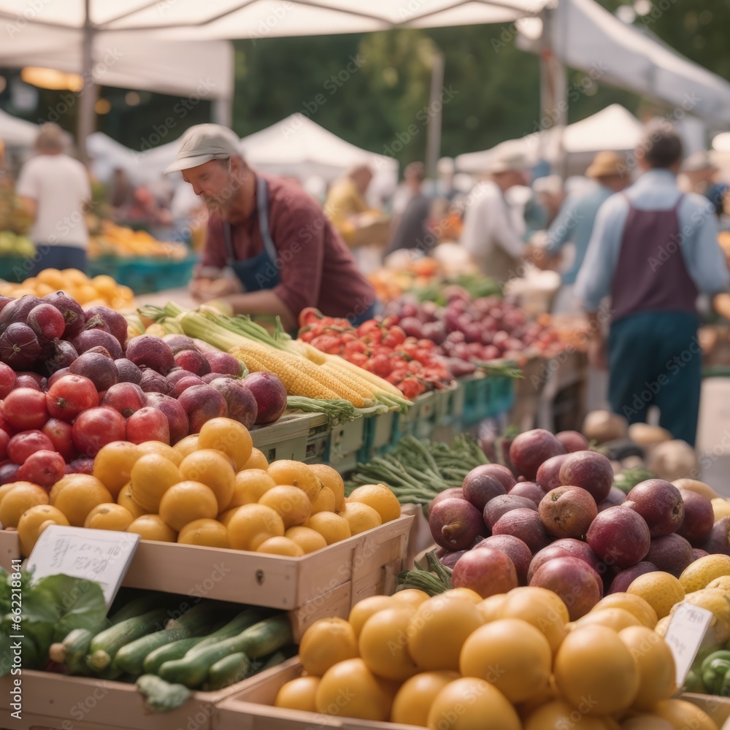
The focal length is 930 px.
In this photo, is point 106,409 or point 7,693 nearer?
point 7,693

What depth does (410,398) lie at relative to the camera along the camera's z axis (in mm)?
4141

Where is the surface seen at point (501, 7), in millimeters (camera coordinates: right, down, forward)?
(946, -2484, 6461)

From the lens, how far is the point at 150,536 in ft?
6.97

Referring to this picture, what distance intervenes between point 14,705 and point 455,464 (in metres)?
1.93

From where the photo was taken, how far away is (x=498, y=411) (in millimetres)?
5848

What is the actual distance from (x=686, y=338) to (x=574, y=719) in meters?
4.57

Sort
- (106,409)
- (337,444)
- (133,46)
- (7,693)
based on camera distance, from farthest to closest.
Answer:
(133,46) > (337,444) > (106,409) > (7,693)

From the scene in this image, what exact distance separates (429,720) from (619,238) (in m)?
4.68

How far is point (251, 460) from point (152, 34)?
6488 millimetres

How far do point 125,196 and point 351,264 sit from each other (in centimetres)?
1422

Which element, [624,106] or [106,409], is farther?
[624,106]

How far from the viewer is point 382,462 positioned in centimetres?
341

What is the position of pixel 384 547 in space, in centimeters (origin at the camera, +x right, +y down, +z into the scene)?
(5, 48, 246)

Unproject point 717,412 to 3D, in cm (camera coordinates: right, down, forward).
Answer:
(366, 50, 964)

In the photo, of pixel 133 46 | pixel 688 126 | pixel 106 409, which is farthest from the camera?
pixel 688 126

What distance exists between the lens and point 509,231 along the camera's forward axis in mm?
8789

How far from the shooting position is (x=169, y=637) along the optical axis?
2020 mm

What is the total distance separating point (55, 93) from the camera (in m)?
27.0

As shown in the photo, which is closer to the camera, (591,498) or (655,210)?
(591,498)

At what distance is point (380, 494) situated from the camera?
8.45 ft

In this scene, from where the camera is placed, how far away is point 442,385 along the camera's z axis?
14.7 ft

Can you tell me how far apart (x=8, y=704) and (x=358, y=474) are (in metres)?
1.64
